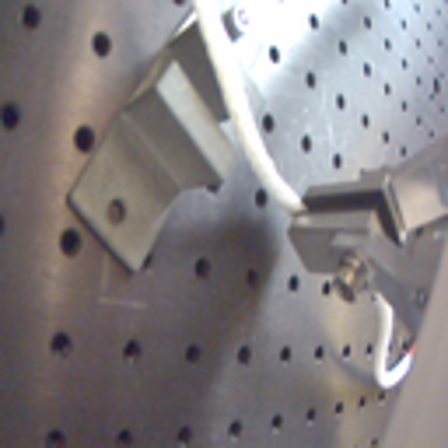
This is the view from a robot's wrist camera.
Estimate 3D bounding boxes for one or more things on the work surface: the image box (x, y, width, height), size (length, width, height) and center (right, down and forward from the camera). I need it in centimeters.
1. metal bracket: [70, 60, 164, 210], [3.5, 2.8, 2.7], [-2.2, -1.0, 10.5] cm

